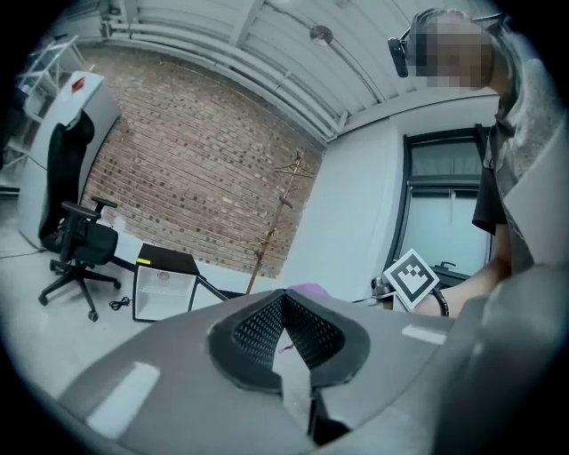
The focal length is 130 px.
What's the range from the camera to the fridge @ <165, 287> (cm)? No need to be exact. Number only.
78
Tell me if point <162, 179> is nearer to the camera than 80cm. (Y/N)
N
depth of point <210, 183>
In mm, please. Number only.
1259
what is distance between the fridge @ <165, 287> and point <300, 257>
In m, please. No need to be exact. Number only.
1.41
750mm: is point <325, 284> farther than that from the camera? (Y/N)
Y
